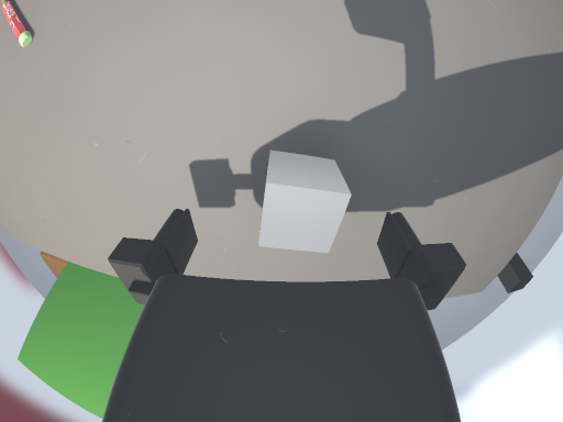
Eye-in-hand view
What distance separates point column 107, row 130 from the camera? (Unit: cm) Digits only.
10.5

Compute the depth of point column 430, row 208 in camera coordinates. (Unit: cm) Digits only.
14.2

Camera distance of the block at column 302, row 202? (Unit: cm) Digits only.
9.5

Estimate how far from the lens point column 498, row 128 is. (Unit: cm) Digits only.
9.8

